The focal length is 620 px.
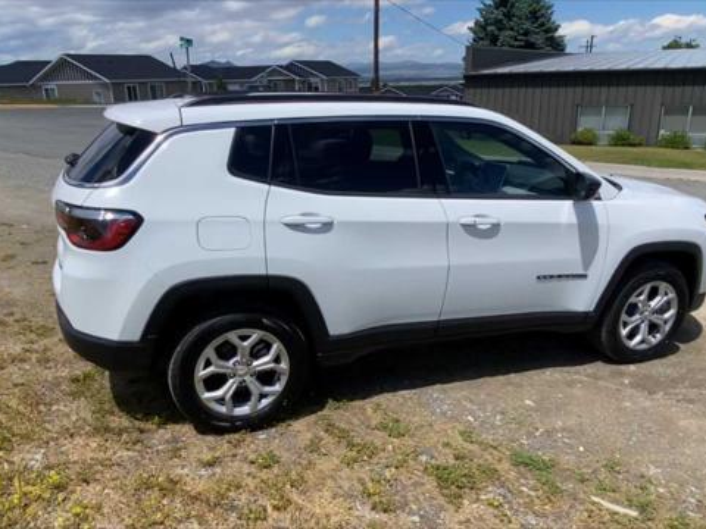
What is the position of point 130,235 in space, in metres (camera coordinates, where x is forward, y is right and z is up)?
(3.05, -1.07, 0.14)

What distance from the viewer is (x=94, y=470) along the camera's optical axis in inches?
121

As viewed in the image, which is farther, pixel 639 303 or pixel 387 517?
pixel 639 303

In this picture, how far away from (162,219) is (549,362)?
2.87 m

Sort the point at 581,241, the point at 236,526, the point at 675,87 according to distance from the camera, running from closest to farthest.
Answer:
the point at 236,526 → the point at 581,241 → the point at 675,87

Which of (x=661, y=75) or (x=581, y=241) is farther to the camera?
(x=661, y=75)

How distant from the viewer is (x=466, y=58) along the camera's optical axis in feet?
103

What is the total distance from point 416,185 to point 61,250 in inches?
79.5

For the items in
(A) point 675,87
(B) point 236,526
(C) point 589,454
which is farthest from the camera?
(A) point 675,87

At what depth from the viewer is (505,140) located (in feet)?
12.9

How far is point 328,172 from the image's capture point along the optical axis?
11.2 feet

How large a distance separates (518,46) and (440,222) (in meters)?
41.2

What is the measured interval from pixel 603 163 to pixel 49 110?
131ft

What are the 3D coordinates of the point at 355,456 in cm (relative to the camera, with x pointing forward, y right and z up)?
(323, 1, -100)

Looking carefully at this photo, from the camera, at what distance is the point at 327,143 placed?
3439 mm

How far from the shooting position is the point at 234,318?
3.31 m

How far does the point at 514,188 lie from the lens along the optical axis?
3.94 m

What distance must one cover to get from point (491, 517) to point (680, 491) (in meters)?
1.03

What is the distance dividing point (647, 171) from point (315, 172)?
48.7 feet

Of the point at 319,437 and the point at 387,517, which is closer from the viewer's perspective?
the point at 387,517

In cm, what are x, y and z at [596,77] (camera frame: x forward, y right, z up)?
(2764, 1115, 859)

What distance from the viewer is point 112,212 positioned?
9.96 ft

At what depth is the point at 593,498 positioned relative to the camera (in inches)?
115
